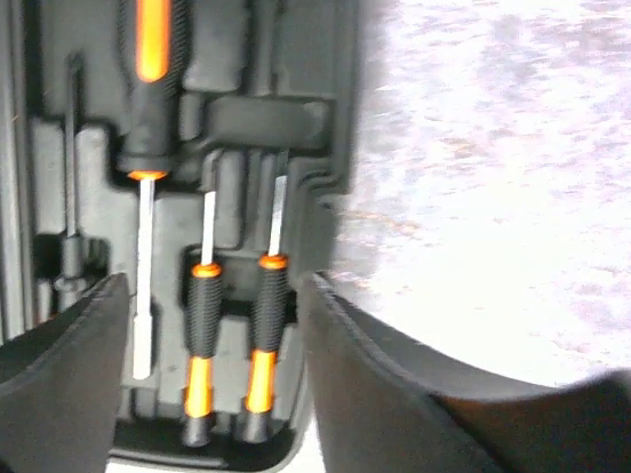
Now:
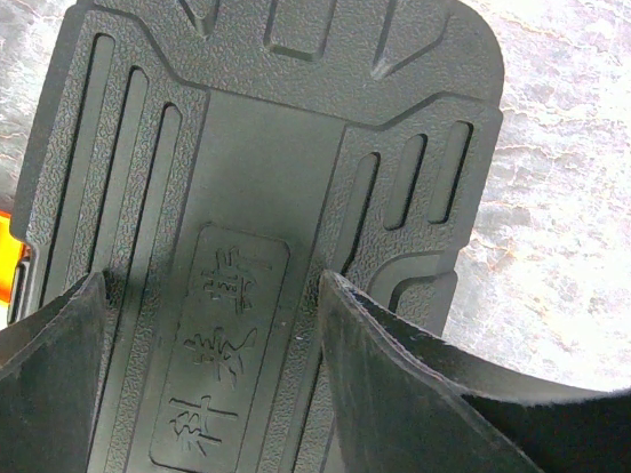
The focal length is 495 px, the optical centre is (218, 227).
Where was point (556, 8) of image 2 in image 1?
out of view
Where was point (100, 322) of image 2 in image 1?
on the gripper
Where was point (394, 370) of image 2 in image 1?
on the gripper
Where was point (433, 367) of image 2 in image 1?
on the gripper
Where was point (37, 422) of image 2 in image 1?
on the gripper
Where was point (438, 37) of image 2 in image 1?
out of view
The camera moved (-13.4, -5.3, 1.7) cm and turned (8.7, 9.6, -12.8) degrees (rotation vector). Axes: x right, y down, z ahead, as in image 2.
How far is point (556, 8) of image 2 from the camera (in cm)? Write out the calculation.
Match in image 1: out of view, so can't triangulate
Depth by eye ≈ 20.5 cm
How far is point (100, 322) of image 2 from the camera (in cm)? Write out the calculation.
Match in image 1: it moves with the camera, so can't triangulate
Depth by eye ≈ 13.0 cm
